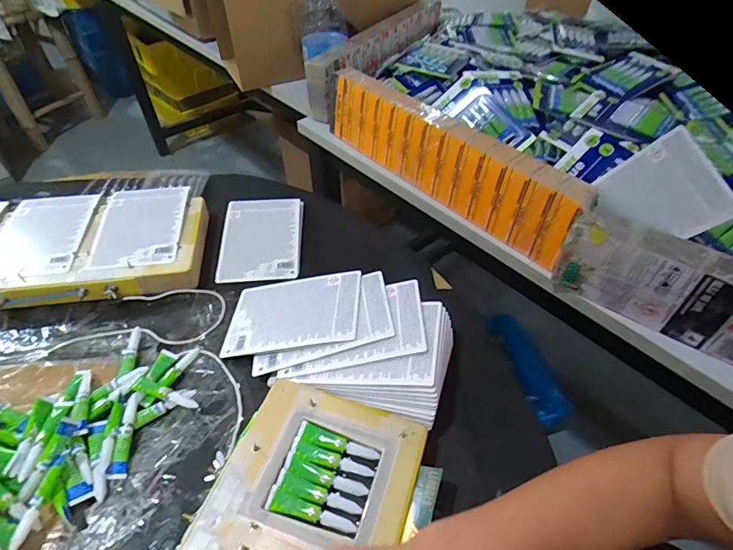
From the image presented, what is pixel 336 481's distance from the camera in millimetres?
401

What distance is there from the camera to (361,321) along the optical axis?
0.506 m

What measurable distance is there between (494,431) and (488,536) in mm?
188

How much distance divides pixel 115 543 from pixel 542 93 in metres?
0.877

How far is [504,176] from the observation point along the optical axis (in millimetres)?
610

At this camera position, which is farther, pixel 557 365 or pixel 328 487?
pixel 557 365

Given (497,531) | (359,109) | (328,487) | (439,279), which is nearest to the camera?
(497,531)

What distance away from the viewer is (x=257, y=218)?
69.0 centimetres

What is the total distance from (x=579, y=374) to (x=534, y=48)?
0.949 m

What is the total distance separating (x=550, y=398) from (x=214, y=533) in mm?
1146

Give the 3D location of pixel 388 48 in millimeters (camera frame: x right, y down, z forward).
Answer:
(50, -521, 1011)

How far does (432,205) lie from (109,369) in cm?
51.4

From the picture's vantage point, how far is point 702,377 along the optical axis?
510 mm

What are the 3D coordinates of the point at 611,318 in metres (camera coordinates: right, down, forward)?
(0.317, 0.056, 0.568)

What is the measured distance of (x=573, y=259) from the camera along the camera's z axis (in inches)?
21.85

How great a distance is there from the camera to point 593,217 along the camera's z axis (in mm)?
518

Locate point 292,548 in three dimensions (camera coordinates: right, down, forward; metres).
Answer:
(-0.061, 0.225, 0.362)

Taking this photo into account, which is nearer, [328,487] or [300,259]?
[328,487]

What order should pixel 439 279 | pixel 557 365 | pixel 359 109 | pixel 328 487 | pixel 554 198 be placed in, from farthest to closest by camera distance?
pixel 557 365 → pixel 359 109 → pixel 439 279 → pixel 554 198 → pixel 328 487

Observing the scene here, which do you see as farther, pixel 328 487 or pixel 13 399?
pixel 13 399

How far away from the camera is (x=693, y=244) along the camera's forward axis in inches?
19.70

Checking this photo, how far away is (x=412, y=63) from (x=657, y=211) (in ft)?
1.749

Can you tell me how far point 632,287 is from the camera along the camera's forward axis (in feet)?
1.726
